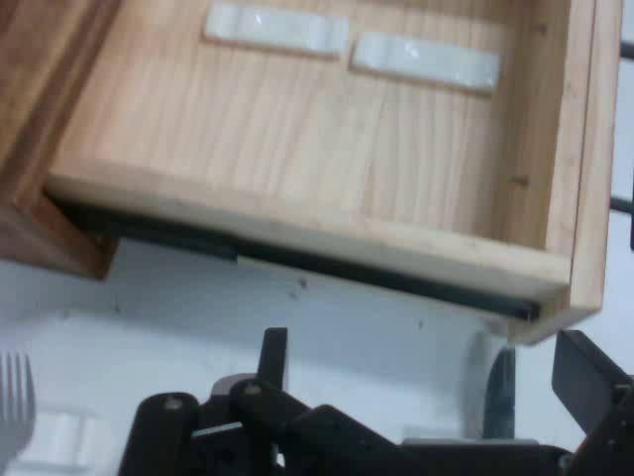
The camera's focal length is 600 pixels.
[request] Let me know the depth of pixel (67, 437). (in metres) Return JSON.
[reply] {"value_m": 0.376}
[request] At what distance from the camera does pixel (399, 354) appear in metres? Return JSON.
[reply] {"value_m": 0.396}
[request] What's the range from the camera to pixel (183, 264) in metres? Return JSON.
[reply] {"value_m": 0.422}
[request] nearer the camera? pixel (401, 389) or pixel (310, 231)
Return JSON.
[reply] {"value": "pixel (310, 231)"}
